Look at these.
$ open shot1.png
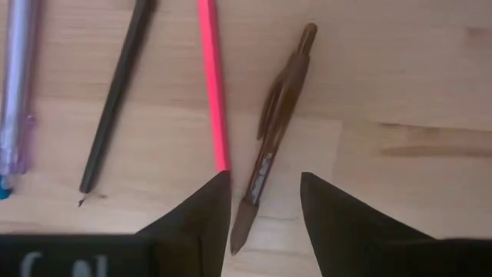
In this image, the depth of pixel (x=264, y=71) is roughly 12.4cm.
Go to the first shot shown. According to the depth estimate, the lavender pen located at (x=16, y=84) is 13.4cm from the camera.
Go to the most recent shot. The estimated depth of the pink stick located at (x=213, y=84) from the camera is 12.6cm.
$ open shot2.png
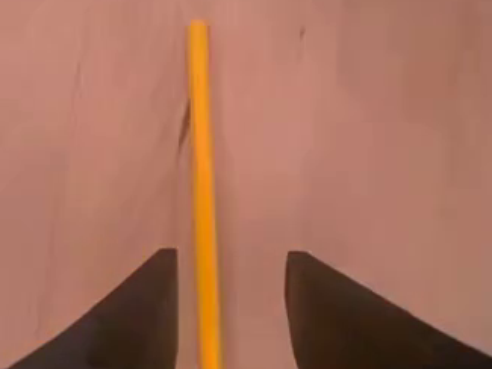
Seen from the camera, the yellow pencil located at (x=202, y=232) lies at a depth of 18.3cm.
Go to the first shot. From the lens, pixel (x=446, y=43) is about 11.2cm away.
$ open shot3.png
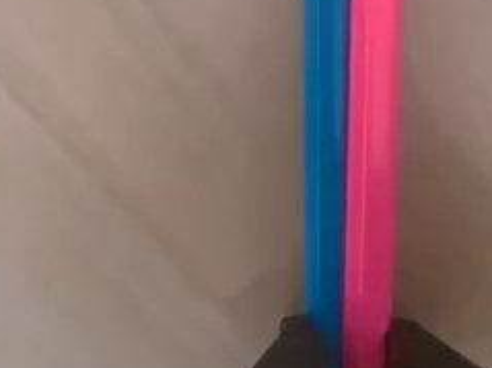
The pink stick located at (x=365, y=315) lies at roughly 9.3cm from the camera.
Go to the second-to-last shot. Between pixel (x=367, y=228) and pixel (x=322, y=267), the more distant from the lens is pixel (x=367, y=228).
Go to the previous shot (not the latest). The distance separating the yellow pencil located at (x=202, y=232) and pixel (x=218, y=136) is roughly 3.7cm.
